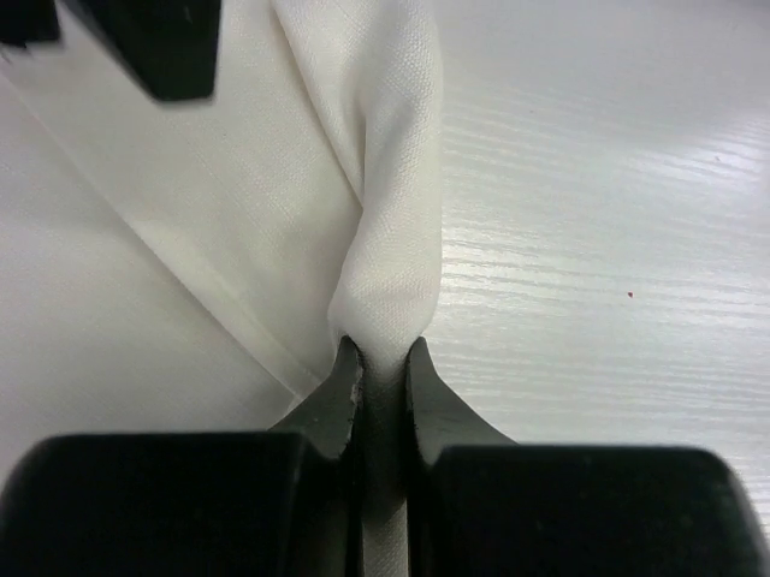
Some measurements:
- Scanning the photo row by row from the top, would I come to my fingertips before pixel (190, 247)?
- No
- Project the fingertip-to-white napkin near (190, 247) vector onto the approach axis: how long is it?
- 0.024 metres
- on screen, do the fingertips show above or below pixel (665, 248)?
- Below
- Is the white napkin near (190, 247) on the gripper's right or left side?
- Left
